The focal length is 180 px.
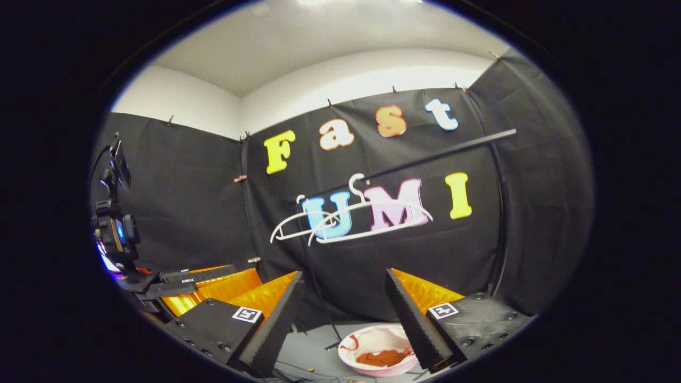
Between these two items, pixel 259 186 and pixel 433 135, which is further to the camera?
pixel 259 186

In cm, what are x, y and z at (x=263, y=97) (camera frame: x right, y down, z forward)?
(-102.9, -147.1, 172.3)

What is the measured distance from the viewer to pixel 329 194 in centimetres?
104.6

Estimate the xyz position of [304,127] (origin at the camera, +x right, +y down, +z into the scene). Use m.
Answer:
(-0.262, -0.541, 1.100)

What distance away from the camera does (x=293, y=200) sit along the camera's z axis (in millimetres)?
1083

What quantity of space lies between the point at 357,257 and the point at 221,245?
0.900 m

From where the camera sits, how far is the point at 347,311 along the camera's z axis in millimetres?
1074

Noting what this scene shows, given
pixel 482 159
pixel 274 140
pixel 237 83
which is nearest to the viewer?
pixel 482 159

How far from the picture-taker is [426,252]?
0.895 meters

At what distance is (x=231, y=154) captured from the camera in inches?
42.57

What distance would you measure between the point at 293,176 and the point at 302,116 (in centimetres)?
52.7

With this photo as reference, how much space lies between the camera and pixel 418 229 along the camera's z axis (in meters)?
0.914

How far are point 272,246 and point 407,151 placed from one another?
116.3 cm

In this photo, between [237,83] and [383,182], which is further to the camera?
[237,83]

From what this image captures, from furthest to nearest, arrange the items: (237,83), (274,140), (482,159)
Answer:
(237,83)
(274,140)
(482,159)

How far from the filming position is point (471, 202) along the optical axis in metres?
0.832

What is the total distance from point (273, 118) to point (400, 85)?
138.4 centimetres

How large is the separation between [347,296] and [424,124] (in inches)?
56.71

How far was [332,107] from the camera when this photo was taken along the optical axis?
3.562ft

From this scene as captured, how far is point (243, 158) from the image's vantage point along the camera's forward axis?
1.173 m

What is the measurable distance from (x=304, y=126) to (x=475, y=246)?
4.891 ft

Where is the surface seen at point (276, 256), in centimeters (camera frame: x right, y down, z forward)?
(-47.5, 50.8, 111.6)
